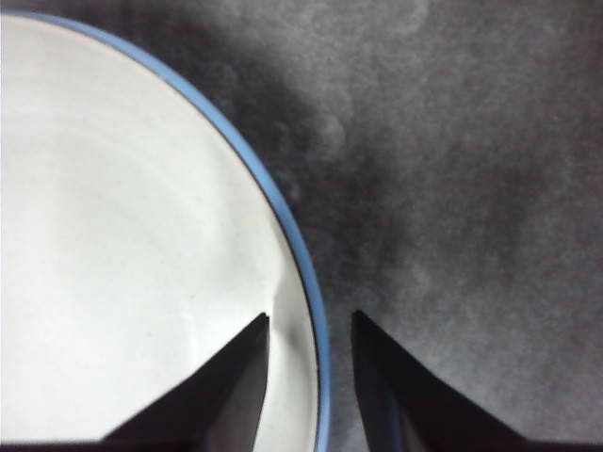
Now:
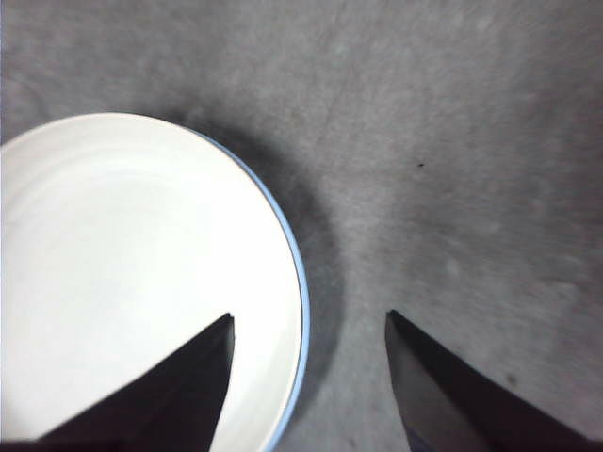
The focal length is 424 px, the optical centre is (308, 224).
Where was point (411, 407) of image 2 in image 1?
on the gripper
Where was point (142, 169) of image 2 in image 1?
out of view
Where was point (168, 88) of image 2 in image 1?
out of view
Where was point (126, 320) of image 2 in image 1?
out of view
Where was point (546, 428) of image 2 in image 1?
on the gripper
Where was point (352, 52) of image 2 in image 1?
out of view
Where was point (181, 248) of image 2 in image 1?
out of view
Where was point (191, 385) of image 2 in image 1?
on the gripper
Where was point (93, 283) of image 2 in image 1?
out of view
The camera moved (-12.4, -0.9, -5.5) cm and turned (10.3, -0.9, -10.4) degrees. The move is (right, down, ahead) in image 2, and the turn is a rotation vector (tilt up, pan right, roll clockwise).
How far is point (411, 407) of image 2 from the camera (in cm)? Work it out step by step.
Match in image 1: it moves with the camera, so can't triangulate
Depth ≈ 10.0 cm
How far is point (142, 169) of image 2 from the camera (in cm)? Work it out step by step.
Match in image 1: out of view, so can't triangulate
Depth ≈ 22.8 cm
